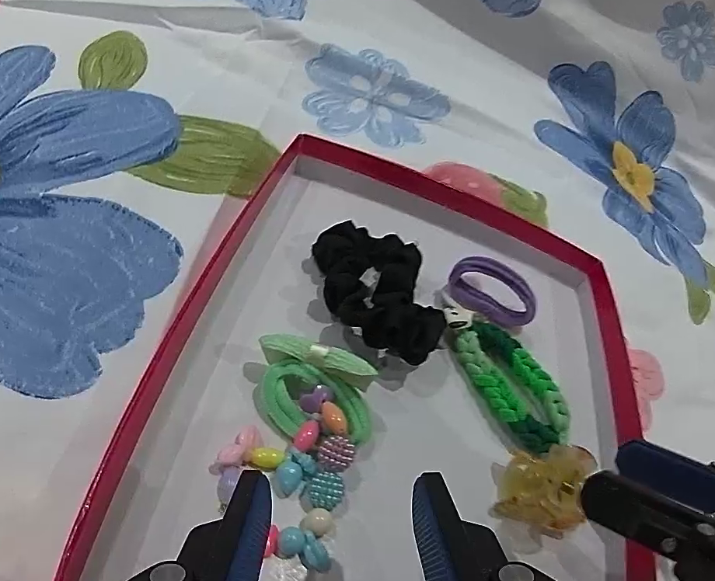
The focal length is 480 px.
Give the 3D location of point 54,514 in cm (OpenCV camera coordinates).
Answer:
(-9.8, 6.9, 11.9)

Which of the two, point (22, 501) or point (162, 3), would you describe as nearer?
point (22, 501)

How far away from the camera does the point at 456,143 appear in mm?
353

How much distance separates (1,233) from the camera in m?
0.17

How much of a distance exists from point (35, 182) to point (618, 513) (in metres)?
0.29

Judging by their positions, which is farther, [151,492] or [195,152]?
[195,152]

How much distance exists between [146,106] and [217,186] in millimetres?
78

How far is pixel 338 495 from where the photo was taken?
0.530 ft

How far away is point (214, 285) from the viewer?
0.20 metres

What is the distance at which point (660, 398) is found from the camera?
271 mm

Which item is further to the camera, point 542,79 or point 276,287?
point 542,79

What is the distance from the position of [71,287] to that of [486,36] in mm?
425

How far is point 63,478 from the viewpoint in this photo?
0.13 meters

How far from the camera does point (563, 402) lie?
215 mm

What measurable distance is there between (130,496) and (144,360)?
0.178 feet

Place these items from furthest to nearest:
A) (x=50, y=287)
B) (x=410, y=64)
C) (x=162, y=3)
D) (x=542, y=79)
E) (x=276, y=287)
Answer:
1. (x=542, y=79)
2. (x=410, y=64)
3. (x=162, y=3)
4. (x=276, y=287)
5. (x=50, y=287)

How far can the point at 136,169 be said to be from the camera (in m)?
0.22

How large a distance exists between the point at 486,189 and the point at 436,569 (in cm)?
28.0

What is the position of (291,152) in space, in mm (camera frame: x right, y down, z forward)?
(-37, -80, 268)

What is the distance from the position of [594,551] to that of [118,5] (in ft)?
1.53

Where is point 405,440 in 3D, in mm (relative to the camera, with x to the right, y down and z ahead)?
(20, 62, 191)

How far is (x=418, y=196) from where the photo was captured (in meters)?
0.29

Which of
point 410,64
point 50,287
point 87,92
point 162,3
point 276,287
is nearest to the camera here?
point 50,287
